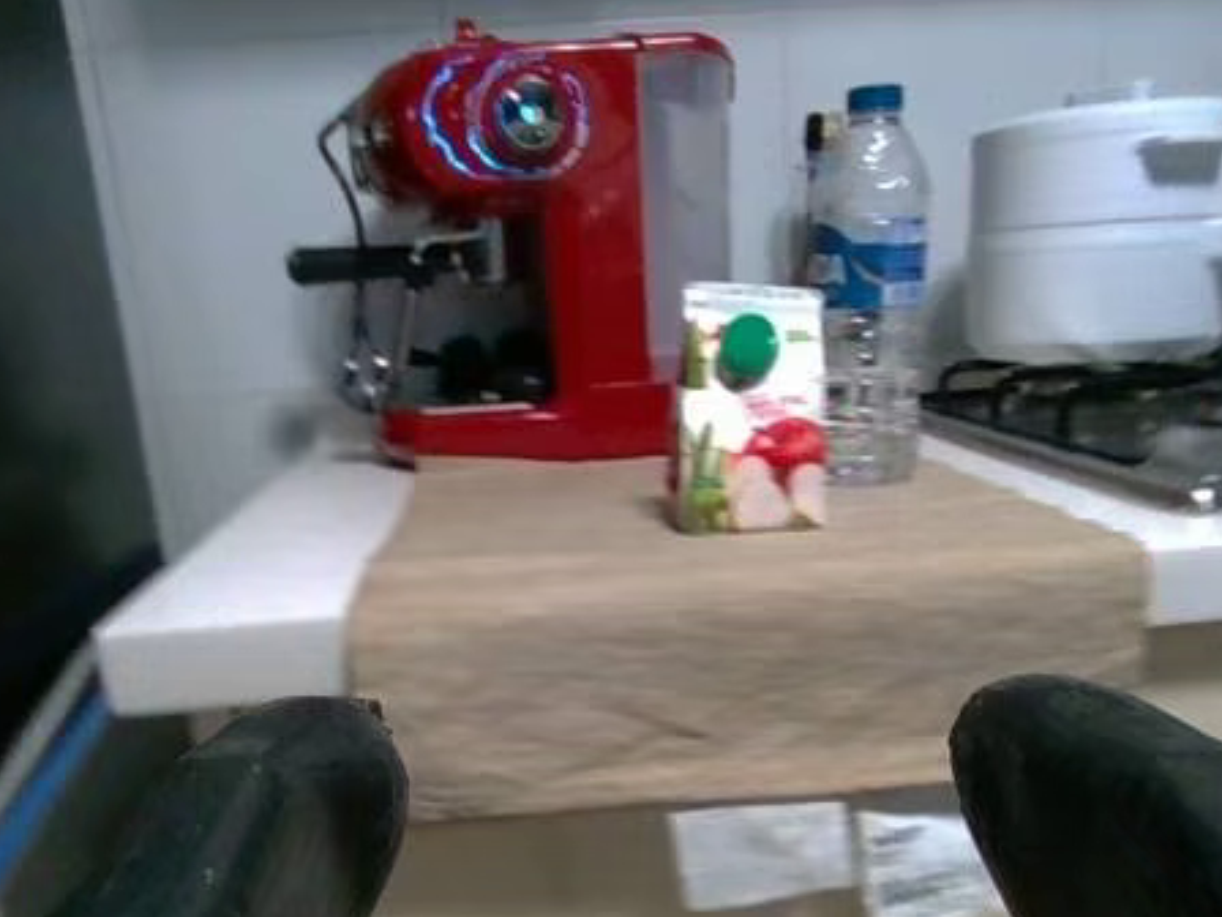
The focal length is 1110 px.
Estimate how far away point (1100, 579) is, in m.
0.45
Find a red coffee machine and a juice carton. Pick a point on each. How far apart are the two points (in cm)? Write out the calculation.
Red coffee machine: pixel (563, 162), depth ≈ 72.3 cm
Juice carton: pixel (748, 399), depth ≈ 50.9 cm
Offset in the image plane ≈ 21.8 cm
Depth offset = 72.3 - 50.9 = 21.4 cm
Distance = sqrt(offset in the image plane^2 + depth offset^2) = sqrt(21.8^2 + 21.4^2) = 30.5 cm
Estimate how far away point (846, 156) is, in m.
0.59
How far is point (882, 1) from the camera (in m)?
0.90
